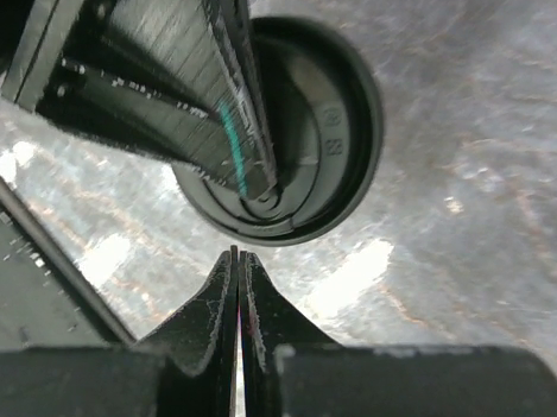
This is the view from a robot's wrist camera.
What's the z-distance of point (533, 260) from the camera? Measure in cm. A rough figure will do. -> 25
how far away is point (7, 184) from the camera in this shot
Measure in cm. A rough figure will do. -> 35
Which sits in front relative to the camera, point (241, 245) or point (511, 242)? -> point (511, 242)
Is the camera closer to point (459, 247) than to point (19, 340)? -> Yes.
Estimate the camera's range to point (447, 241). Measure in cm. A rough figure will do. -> 26
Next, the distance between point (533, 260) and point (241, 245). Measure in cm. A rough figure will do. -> 16
